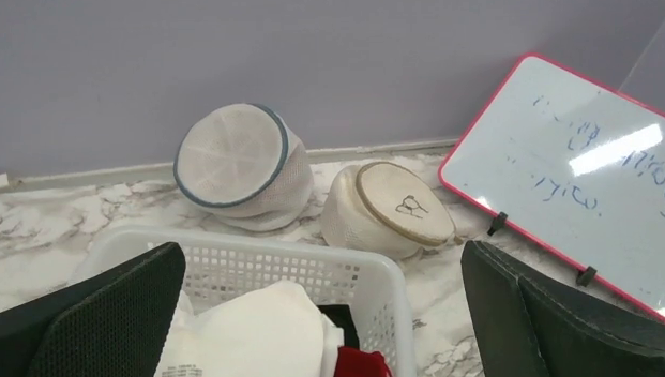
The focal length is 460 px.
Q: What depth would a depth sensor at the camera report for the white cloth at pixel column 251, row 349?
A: about 45 cm
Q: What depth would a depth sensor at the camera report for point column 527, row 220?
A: about 71 cm
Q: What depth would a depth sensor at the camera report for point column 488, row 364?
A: about 12 cm
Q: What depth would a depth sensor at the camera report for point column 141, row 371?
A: about 12 cm
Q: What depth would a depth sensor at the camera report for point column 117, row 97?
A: about 67 cm
